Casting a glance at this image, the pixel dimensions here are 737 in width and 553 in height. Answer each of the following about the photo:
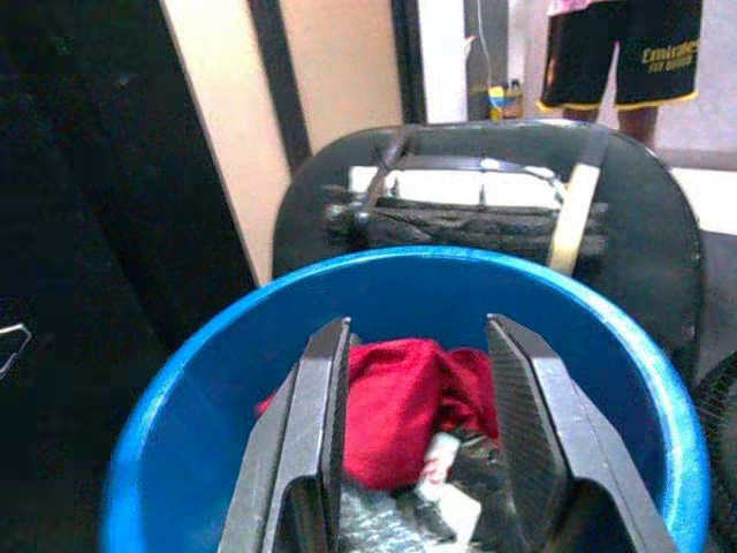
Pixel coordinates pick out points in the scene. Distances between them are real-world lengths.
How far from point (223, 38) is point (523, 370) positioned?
0.912m

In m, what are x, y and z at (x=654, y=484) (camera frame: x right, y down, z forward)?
(0.117, 0.087, 0.191)

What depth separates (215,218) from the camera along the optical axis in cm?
49.1

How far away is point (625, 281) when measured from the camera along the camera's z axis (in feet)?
1.225

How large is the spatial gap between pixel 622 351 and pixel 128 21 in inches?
17.65

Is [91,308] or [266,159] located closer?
[91,308]

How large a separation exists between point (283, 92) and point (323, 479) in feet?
3.096

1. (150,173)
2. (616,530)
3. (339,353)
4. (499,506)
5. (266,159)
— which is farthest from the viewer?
(266,159)

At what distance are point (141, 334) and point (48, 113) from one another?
0.203 m

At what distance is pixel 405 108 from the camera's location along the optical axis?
3.660 ft

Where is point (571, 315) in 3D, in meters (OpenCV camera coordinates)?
(0.131, 0.028, 0.302)

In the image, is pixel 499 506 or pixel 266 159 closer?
pixel 499 506

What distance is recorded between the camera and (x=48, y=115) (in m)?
0.358

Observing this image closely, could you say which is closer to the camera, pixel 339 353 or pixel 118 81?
pixel 339 353

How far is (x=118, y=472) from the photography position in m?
0.251

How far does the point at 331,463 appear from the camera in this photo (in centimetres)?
7.2

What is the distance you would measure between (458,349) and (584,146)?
0.663 ft

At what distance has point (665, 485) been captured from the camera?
7.17 inches

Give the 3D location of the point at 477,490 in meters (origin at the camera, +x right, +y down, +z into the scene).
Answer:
(0.077, 0.155, 0.330)

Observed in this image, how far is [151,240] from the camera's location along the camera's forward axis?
440 mm

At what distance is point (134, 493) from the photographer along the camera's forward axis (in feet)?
0.792

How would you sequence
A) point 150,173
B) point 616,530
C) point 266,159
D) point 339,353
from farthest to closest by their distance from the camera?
point 266,159, point 150,173, point 339,353, point 616,530

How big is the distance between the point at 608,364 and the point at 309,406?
24.5 cm
